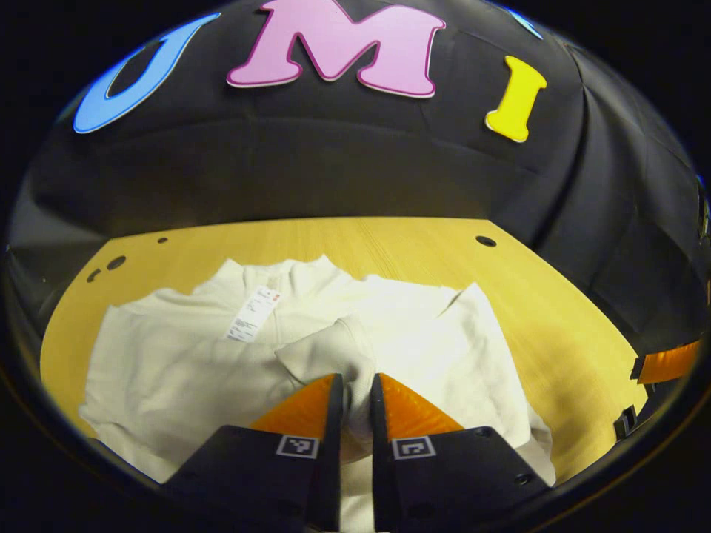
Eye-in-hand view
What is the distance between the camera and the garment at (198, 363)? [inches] That's 6.7 in.
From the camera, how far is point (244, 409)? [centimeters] 14.1 cm from the camera.
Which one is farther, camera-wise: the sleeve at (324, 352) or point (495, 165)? Point (495, 165), by depth.
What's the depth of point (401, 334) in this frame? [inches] Estimated at 8.9 in.
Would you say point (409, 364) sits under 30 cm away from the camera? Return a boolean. true
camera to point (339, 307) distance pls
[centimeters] Around 25.9 cm.
